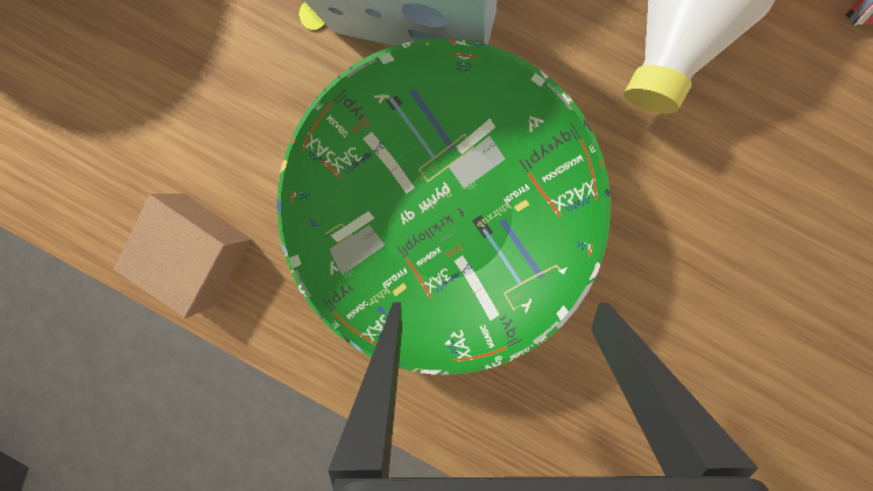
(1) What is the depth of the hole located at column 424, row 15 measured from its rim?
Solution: About 6 mm
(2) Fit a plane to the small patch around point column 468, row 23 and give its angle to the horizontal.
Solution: About 90°
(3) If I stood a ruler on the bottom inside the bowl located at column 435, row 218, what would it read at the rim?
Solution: About 49 mm
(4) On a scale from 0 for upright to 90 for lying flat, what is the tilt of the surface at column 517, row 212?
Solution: About 63°
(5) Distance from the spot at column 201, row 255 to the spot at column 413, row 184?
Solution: About 156 mm
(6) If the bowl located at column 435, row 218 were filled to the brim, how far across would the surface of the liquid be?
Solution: About 188 mm
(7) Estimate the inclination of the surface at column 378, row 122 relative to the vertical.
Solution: About 51°
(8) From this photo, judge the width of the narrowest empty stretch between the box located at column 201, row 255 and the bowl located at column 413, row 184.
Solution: About 56 mm
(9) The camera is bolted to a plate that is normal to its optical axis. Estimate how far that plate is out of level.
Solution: About 11°
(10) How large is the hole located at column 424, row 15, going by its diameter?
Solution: About 24 mm
